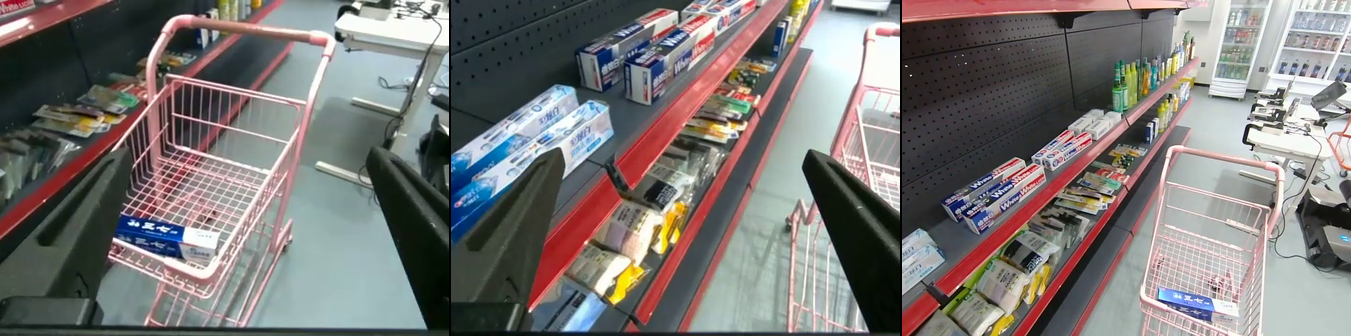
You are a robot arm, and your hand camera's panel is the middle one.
Input: How far from the camera would you say the surface at (719, 155) is?
a. 98.0 cm
b. 255.3 cm
c. 158.2 cm
d. 412.2 cm
Output: a
Input: For my depth test, please say which of the surface at (563, 234) and the surface at (555, 31) is the farther object.
a. the surface at (563, 234)
b. the surface at (555, 31)
Output: b
Input: Do you think the surface at (727, 231) or the surface at (462, 300) is closer to the camera?
a. the surface at (462, 300)
b. the surface at (727, 231)
Output: a
